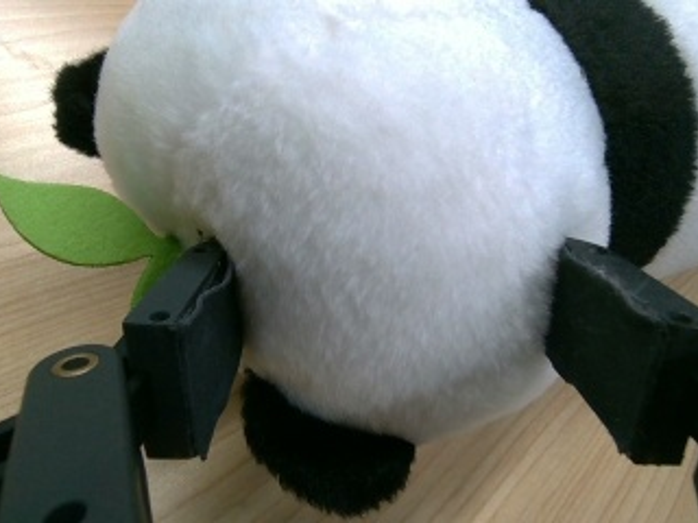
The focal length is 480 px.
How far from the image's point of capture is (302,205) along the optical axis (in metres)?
0.09

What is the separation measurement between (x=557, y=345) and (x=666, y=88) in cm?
7.5

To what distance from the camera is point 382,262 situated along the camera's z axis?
92 millimetres

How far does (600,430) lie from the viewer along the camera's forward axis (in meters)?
0.17

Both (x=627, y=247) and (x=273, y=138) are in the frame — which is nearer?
(x=273, y=138)

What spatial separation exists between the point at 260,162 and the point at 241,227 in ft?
0.05

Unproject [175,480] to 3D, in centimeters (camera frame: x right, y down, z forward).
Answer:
(-4.6, 5.8, 12.5)

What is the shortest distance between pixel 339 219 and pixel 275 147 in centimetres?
1.9

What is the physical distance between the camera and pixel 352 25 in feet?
0.27

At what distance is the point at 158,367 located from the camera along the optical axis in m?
0.07

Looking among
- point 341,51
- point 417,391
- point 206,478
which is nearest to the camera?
point 341,51

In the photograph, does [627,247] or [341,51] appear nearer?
[341,51]

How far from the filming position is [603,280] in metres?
0.07

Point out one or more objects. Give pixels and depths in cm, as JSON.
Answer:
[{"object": "green felt leaf", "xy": [73, 223], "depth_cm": 16.6}, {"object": "panda", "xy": [374, 219], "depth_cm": 9.1}]

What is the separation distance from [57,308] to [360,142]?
11.3 centimetres

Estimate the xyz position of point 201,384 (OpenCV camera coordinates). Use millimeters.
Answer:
(-23, 20, 75)

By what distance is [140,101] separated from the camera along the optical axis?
9.5 centimetres

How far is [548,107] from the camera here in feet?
0.29
